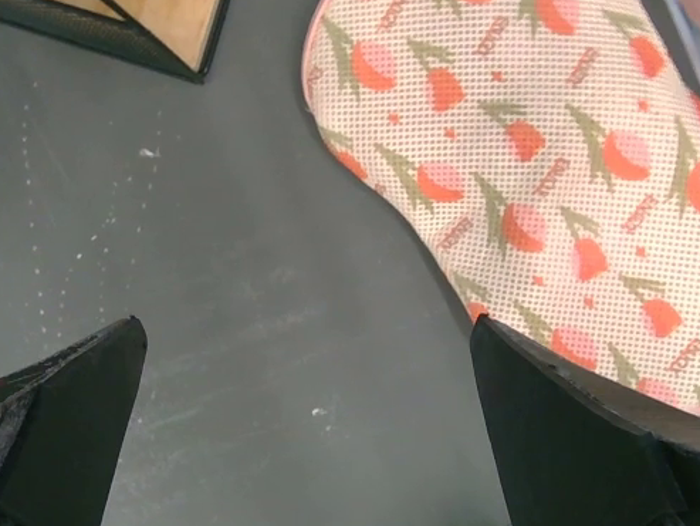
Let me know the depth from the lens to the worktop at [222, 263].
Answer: 35.3 cm
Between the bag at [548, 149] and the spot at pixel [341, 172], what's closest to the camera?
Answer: the bag at [548, 149]
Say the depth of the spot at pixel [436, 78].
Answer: 29.2 cm
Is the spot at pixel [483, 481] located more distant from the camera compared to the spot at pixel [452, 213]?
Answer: yes
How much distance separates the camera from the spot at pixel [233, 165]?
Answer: 34.9 cm
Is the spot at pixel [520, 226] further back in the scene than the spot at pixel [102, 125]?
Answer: no
